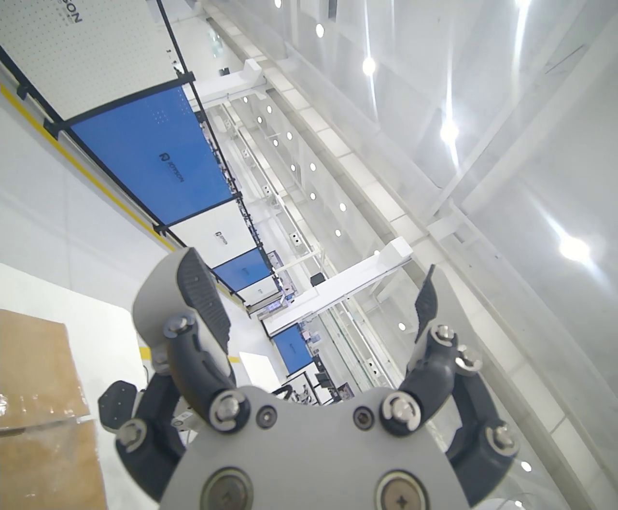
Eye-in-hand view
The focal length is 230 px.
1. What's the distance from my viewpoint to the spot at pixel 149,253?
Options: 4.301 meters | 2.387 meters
2.387 meters
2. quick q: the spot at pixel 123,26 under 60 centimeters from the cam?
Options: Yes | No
No
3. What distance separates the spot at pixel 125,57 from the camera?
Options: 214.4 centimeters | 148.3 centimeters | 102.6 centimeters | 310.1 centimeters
148.3 centimeters
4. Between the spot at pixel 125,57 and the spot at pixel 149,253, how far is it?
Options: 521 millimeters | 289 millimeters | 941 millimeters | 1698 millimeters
1698 millimeters
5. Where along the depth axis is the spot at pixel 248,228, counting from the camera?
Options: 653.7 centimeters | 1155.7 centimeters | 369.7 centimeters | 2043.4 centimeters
369.7 centimeters
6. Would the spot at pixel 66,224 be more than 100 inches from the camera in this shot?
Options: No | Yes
No
